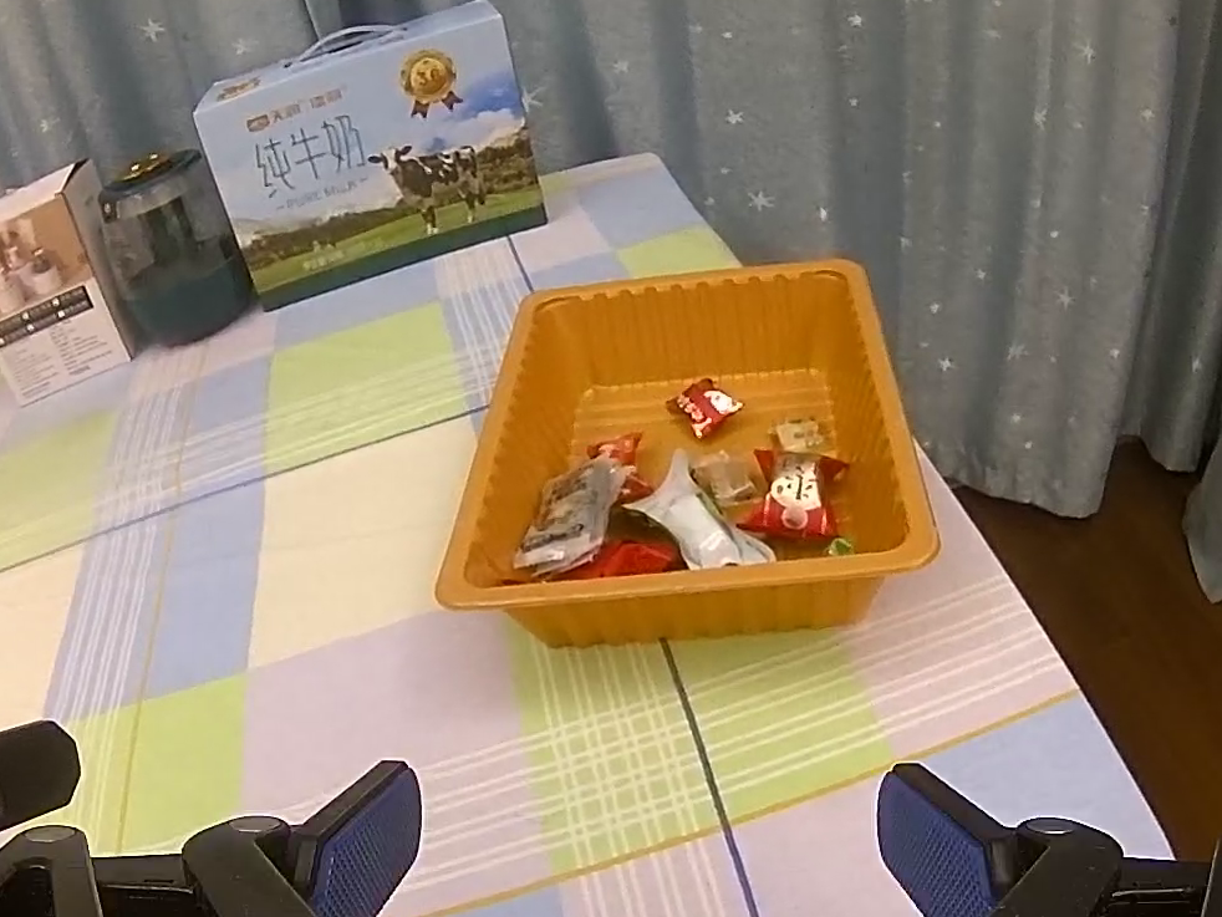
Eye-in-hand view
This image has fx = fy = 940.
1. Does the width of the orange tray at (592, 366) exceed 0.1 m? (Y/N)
Y
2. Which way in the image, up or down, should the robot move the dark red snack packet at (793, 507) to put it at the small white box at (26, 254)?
up
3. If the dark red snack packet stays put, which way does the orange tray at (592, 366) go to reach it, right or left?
right
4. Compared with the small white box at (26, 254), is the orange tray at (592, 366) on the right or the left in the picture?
right
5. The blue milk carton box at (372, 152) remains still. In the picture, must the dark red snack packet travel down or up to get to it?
up
